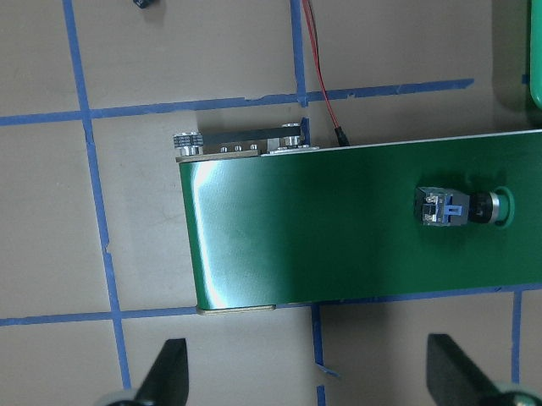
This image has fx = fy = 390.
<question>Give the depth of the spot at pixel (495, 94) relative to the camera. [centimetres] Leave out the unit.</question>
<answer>42.3</answer>
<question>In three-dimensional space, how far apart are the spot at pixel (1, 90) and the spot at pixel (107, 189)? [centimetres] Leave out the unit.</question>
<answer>15.5</answer>
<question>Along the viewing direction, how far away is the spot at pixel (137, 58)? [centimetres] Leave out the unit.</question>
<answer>42.1</answer>
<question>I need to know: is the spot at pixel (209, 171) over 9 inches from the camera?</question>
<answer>yes</answer>
